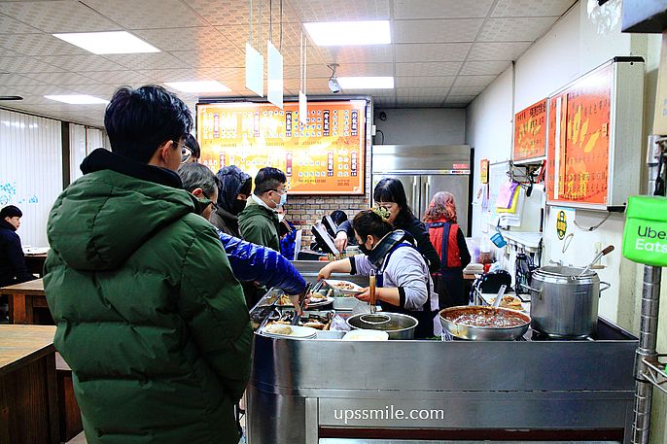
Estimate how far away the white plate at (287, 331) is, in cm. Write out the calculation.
Endpoints: (259, 329), (316, 333)
True size ≈ 24.6 cm
Size in the image = √((316 - 259)² + (333 - 329)²) = 57 px
Focal length ≈ 440 px
Depth = focal length × true size / size in the image = 440 × 24.6 / 57 = 189.9 cm
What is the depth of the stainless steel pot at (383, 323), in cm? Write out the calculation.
Endpoints: (346, 321), (416, 328)
True size ≈ 32.4 cm
Size in the image = √((416 - 346)² + (328 - 321)²) = 70 px
Depth = focal length × true size / size in the image = 440 × 32.4 / 70 = 203.7 cm
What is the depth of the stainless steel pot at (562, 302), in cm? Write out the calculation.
Endpoints: (526, 286), (608, 286)
True size ≈ 33.2 cm
Size in the image = 608 - 526 = 82 px
Depth = focal length × true size / size in the image = 440 × 33.2 / 82 = 178.1 cm
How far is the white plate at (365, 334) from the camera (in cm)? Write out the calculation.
Endpoints: (344, 335), (388, 335)
True size ≈ 18.6 cm
Size in the image = 388 - 344 = 44 px
Depth = focal length × true size / size in the image = 440 × 18.6 / 44 = 186.0 cm
